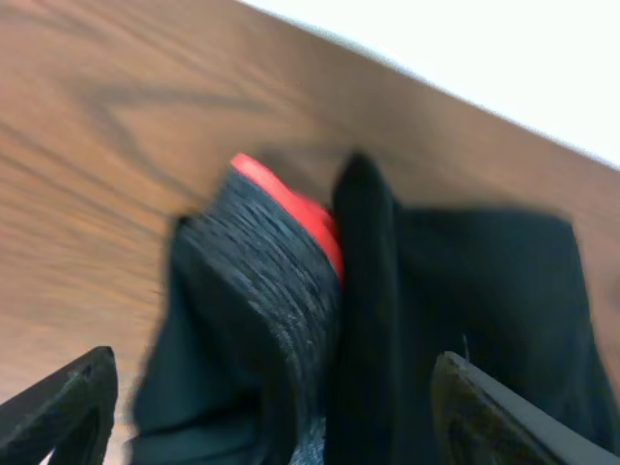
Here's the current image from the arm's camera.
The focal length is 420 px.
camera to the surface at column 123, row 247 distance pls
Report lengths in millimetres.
196
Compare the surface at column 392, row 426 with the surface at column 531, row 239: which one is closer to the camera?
surface at column 392, row 426
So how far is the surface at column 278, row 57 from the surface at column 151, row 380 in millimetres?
191
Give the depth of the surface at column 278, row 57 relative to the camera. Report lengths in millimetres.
248
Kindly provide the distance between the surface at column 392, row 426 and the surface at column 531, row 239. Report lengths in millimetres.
142
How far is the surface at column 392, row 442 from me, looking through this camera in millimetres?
205
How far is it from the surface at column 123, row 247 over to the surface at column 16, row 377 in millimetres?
71
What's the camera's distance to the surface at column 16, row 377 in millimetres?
169
